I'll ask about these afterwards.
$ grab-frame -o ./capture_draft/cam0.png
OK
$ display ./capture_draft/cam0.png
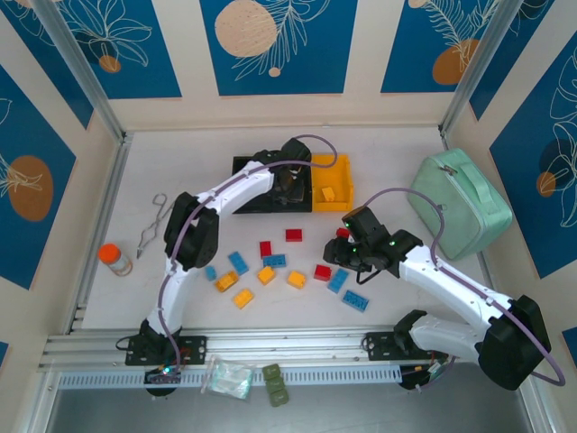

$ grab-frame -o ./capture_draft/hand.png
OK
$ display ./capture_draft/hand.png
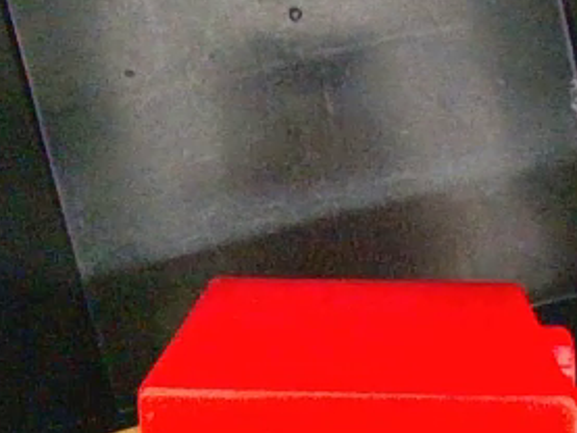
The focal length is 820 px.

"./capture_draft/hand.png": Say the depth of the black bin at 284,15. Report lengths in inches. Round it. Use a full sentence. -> Seen from the camera, the black bin at 284,15 lies at a depth of 6 in.
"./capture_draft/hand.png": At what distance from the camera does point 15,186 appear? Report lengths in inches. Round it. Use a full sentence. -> From where the picture was taken, point 15,186 is about 5 in away.
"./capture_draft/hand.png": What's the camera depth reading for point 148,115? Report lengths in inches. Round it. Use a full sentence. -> The distance from the camera to point 148,115 comes out to 6 in.
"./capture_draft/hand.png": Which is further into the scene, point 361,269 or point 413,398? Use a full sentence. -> Of point 361,269 and point 413,398, the one sitting further away is point 361,269.
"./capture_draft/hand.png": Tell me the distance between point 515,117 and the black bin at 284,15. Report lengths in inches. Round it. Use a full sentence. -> Measured in 3D, the distance from point 515,117 to the black bin at 284,15 is 2 in.
